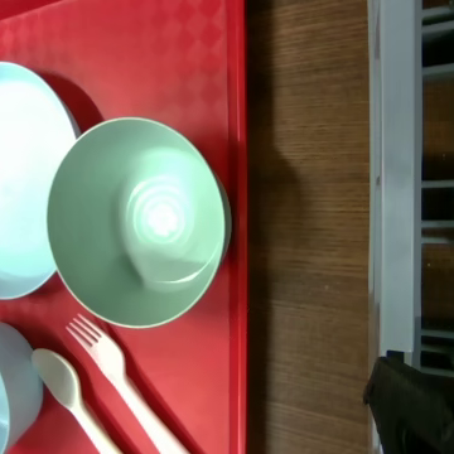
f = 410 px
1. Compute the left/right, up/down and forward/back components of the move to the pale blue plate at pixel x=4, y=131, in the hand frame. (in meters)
That's 0.143 m left, 0.002 m up and 0.266 m forward.
